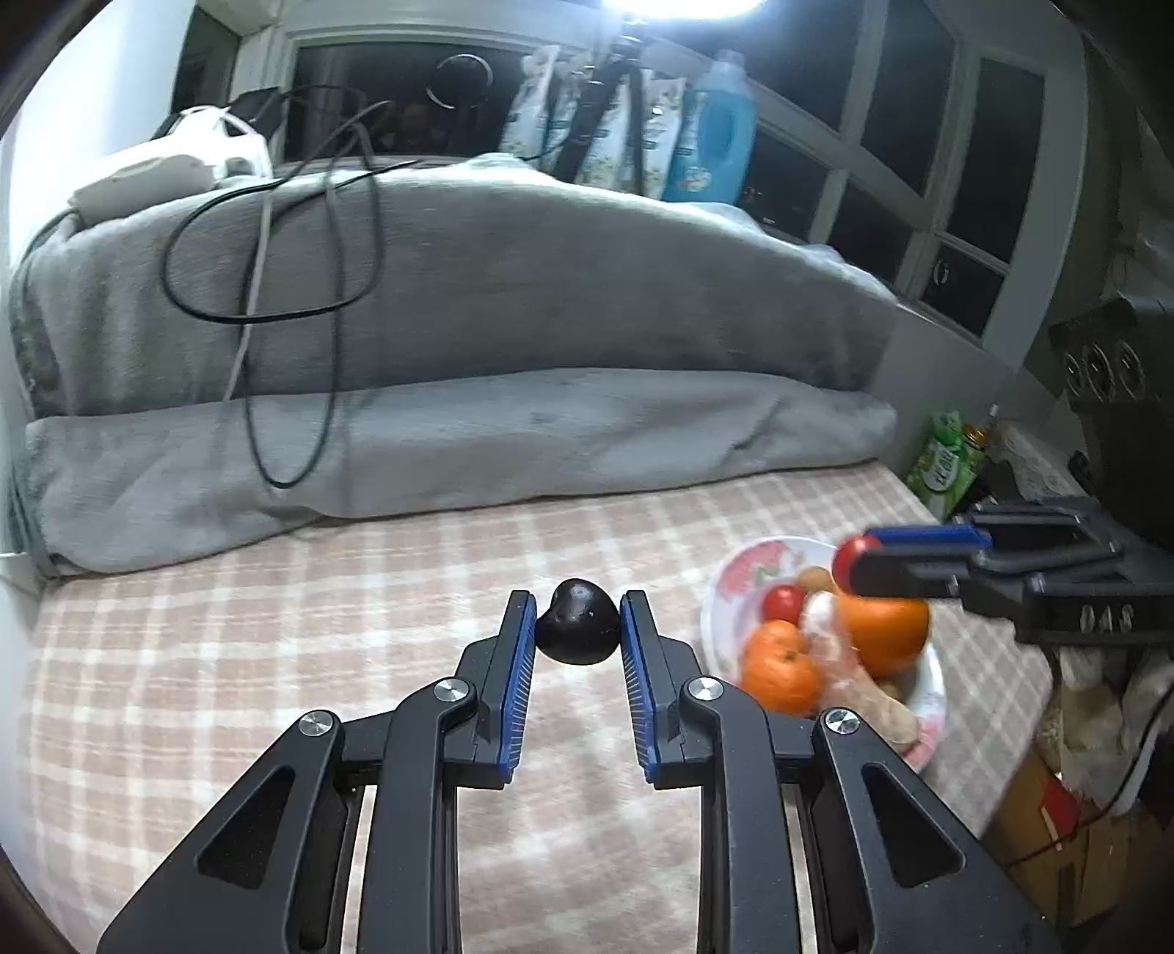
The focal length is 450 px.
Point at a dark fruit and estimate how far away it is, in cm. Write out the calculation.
Position in the image: (576, 622)
Edge pixels: (560, 662), (603, 590)
Size in pixels = √((603 - 560)² + (662 - 590)²) = 84 px
Real size ≈ 2.3 cm
Distance = focal length · real size / size in pixels = 450 · 2.3 / 84 = 12.3 cm
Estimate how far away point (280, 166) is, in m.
0.604
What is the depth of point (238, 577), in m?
0.204
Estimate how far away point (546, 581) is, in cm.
25.9
